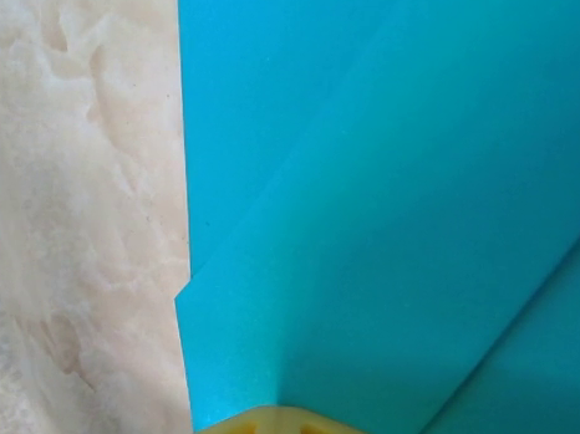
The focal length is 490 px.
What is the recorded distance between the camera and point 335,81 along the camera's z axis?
0.066 meters

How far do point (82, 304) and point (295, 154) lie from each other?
0.357ft

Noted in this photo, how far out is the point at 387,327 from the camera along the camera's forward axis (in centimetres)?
6.9

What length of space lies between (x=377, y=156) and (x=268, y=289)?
0.032 m

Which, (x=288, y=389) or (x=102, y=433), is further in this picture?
(x=102, y=433)

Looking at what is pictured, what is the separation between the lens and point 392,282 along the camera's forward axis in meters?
0.066

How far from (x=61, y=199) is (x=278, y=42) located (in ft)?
0.329

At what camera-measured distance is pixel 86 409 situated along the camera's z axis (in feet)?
0.566

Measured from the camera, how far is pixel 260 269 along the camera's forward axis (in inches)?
3.29

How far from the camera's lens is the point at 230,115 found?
81 mm

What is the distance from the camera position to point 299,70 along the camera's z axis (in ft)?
0.227

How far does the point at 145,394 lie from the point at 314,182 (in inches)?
3.68

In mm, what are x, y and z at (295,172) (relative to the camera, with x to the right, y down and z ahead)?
(1, -7, 74)

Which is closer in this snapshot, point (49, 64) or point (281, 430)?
point (281, 430)

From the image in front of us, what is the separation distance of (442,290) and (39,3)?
0.398 ft

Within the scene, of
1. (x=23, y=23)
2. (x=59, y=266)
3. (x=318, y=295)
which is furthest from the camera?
(x=59, y=266)

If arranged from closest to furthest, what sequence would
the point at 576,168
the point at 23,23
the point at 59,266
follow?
the point at 576,168, the point at 23,23, the point at 59,266

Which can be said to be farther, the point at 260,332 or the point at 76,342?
the point at 76,342

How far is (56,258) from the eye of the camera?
15.7cm

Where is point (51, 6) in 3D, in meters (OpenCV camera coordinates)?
(-0.058, -0.051, 0.120)

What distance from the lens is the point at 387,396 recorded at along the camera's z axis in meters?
0.072

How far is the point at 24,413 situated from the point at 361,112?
0.266 metres

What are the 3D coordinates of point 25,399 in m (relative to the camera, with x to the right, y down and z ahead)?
(-0.134, 0.093, 0.239)
